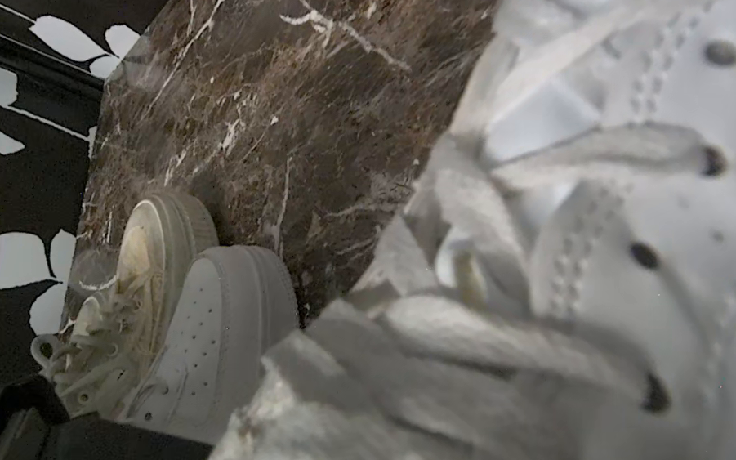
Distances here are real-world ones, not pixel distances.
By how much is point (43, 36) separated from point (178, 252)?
539 millimetres

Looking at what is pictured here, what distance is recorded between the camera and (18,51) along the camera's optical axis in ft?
2.42

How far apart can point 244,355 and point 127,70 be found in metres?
0.56

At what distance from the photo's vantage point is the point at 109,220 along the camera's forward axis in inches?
24.34

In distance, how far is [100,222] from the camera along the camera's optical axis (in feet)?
2.11

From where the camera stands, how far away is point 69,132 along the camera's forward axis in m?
0.78

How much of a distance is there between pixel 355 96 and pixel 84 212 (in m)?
0.54

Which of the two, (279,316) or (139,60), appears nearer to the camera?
(279,316)

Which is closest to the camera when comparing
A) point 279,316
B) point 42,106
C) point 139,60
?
point 279,316

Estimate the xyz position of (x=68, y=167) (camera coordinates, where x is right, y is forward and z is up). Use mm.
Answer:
(-441, 769, 85)

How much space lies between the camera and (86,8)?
673mm

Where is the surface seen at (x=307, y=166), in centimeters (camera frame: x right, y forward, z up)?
(-4.0, 34.4, 3.7)

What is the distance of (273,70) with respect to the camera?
40.5cm

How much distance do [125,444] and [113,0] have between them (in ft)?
2.21

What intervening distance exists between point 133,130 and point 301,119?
36.0 centimetres

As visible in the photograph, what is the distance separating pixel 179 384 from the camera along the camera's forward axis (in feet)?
0.86

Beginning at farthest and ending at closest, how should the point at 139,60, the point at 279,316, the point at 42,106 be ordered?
1. the point at 42,106
2. the point at 139,60
3. the point at 279,316

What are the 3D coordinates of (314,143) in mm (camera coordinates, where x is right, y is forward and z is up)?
(-35, 344, 50)

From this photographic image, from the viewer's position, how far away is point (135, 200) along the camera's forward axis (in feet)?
1.86

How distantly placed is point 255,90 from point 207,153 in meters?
0.07

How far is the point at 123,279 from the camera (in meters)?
0.40

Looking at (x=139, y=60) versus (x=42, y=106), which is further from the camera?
(x=42, y=106)
